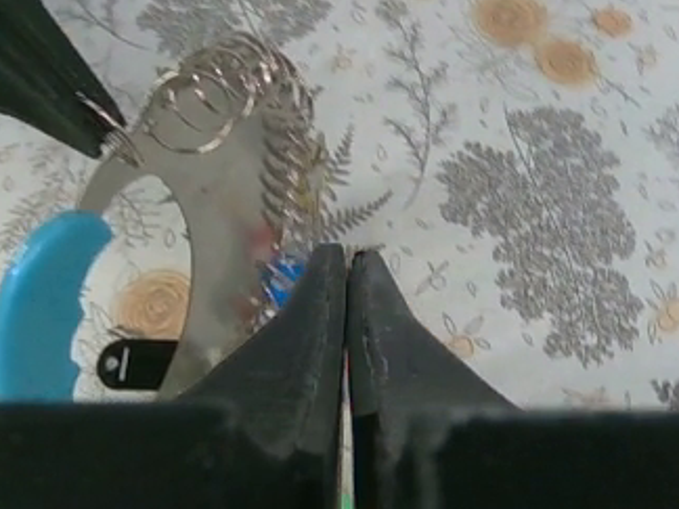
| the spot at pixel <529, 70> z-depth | 41.5 cm. |
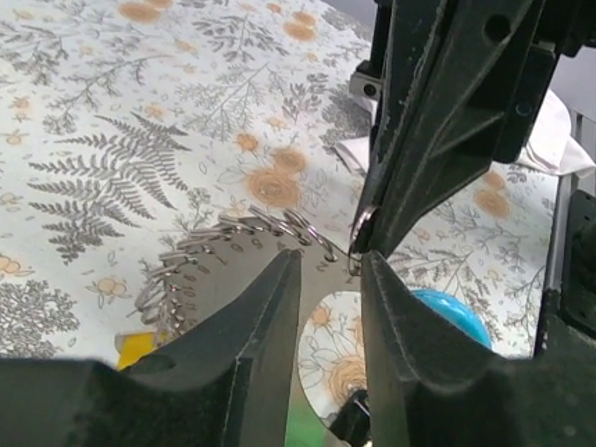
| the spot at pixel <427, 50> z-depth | 16.5 cm. |
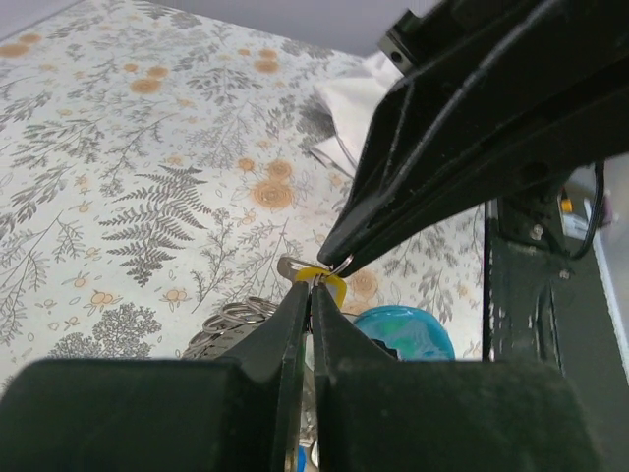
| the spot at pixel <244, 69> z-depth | 57.4 cm. |
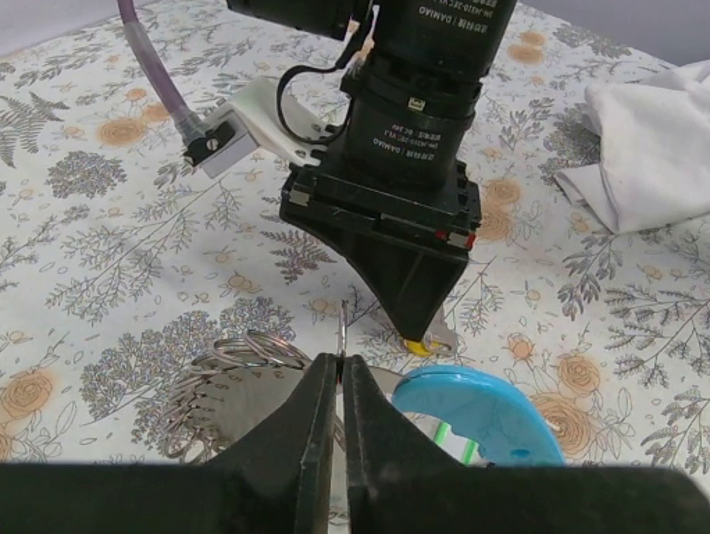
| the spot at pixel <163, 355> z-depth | 32.4 cm. |
